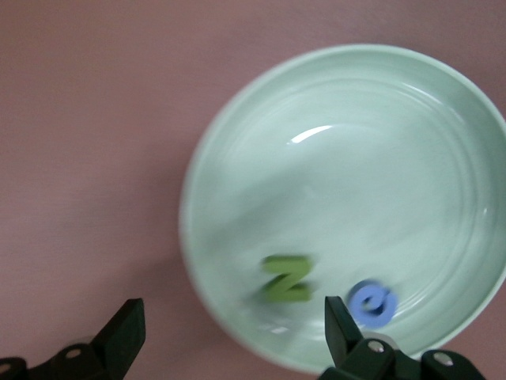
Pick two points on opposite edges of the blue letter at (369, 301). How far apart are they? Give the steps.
Physical size: about 3.2 cm
Endpoints: (354, 286), (389, 321)
Apparent size = sqrt((389 - 354)^2 + (321 - 286)^2) = 49 px
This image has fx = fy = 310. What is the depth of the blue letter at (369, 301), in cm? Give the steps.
Depth = focal length * physical size / apparent size = 310 * 3.2 / 49 = 20.2 cm
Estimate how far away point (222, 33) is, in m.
0.181
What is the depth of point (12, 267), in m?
0.209
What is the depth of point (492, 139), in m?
0.171
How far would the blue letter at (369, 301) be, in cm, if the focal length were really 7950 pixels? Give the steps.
Depth = focal length * physical size / apparent size = 7950 * 3.2 / 49 = 519.2 cm
